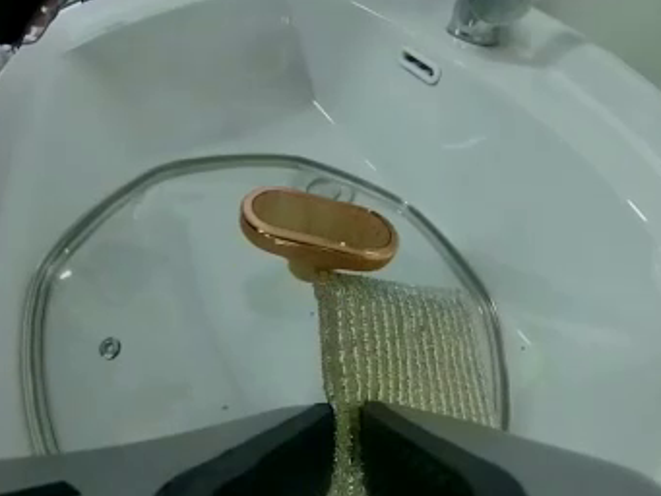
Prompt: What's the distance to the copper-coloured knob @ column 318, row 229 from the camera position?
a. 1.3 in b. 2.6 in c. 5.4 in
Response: c

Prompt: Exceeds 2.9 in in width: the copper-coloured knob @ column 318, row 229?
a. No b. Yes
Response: a

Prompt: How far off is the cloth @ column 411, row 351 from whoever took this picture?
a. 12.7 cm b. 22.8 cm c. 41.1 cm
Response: a

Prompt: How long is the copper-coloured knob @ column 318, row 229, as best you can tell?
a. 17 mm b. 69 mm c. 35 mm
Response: b

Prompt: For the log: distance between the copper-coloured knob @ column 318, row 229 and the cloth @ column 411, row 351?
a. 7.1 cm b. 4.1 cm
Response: a

